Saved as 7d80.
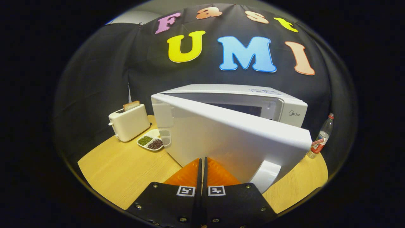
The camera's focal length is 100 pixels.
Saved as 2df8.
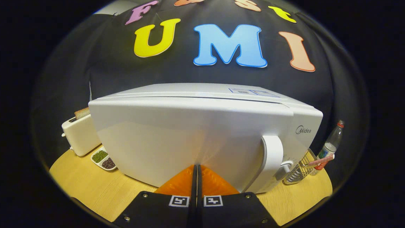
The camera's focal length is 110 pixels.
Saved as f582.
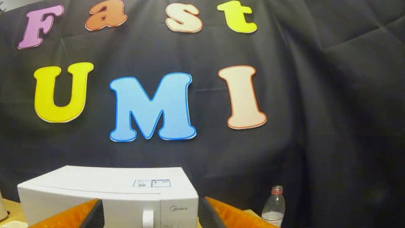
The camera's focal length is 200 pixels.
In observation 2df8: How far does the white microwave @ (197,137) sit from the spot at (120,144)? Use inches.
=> 5.6 in
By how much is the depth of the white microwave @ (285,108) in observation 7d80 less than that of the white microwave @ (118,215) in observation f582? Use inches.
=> 5.7 in
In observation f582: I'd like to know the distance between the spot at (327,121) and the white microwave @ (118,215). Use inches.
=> 28.7 in
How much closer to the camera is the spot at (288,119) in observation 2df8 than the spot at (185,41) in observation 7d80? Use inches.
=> 17.7 in
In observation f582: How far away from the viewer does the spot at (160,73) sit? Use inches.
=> 32.0 in
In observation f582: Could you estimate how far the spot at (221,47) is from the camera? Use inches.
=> 33.6 in
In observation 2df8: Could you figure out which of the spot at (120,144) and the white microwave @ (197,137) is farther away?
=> the spot at (120,144)
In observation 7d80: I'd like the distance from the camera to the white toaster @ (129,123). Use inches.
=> 16.0 in
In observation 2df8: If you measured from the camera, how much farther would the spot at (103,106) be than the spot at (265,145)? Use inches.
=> 1.2 in
